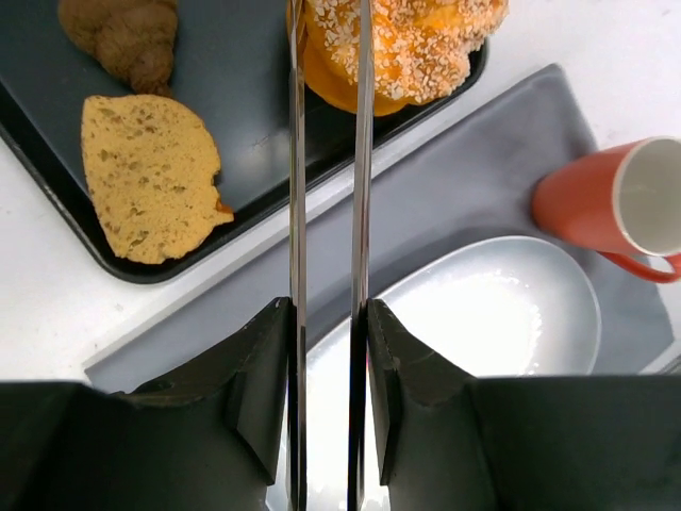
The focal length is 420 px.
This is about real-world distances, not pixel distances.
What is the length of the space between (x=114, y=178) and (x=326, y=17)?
0.176 meters

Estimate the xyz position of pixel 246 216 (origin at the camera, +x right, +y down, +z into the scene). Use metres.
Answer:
(-0.072, -0.033, 0.311)

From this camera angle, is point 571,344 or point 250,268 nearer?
point 250,268

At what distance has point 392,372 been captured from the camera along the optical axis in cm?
8.1

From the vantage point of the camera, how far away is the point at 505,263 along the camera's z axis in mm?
347

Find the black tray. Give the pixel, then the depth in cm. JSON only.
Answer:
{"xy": [239, 75], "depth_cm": 31.1}

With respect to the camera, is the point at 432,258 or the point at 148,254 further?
the point at 432,258

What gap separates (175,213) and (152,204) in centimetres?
1.5

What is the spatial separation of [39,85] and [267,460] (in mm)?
321

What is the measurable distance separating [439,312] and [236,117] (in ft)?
0.739

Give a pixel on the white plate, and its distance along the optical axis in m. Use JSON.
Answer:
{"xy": [479, 319], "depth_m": 0.360}

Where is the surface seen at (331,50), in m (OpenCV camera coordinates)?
(-0.006, -0.104, 0.204)

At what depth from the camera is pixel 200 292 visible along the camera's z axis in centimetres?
31.9

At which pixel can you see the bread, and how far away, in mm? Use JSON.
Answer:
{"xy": [410, 43], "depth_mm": 212}

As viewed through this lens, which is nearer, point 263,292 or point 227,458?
point 227,458

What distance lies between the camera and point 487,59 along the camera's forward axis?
1.156ft

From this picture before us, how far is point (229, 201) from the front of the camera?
0.315m

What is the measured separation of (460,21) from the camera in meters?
0.214

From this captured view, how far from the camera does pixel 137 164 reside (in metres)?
0.276

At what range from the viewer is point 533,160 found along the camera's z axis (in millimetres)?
365
